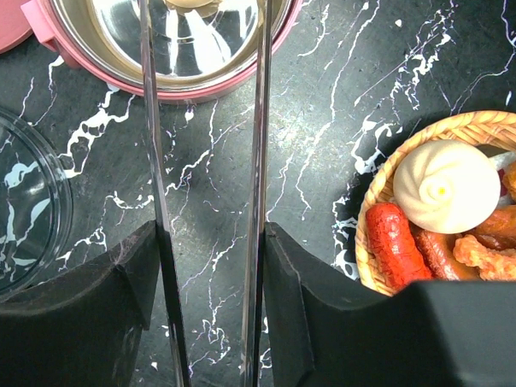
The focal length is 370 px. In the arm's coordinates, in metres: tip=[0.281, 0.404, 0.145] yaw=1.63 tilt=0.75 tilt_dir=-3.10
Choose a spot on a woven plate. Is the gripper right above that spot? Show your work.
Woven plate: pixel (378, 173)
Where the gripper would land: (213, 189)
Gap right in the picture: about 0.115 m
Gap up in the picture: about 0.013 m
Picture right, in the arm's axes = (cos(yaw), sin(yaw)) = (cos(1.63), sin(1.63)) = (-0.059, 0.998)
Picture up, in the arm's axes = (-sin(yaw), cos(yaw)) = (-0.998, -0.059)
Move = gap right * picture right + gap up * picture up = 0.115 * (-0.059, 0.998) + 0.013 * (-0.998, -0.059) = (-0.020, 0.114) m
New position = tip + move = (0.281, 0.404) + (-0.020, 0.114) = (0.261, 0.518) m
Length of the move = sqrt((-0.020)^2 + 0.114^2) = 0.116 m
Lined up (within 0.02 m)? 0.116 >= 0.02, so no
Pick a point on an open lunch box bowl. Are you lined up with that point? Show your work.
Open lunch box bowl: pixel (208, 92)
Where the gripper would land: (213, 189)
Gap right in the picture: about -0.001 m
Gap up in the picture: about 0.062 m
Picture right, in the arm's axes = (cos(yaw), sin(yaw)) = (cos(1.63), sin(1.63)) = (-0.059, 0.998)
Picture up, in the arm's axes = (-sin(yaw), cos(yaw)) = (-0.998, -0.059)
Move = gap right * picture right + gap up * picture up = -0.001 * (-0.059, 0.998) + 0.062 * (-0.998, -0.059) = (-0.062, -0.005) m
New position = tip + move = (0.281, 0.404) + (-0.062, -0.005) = (0.219, 0.399) m
Length of the move = sqrt((-0.062)^2 + (-0.005)^2) = 0.062 m
Lined up (within 0.02 m)? 0.062 >= 0.02, so no
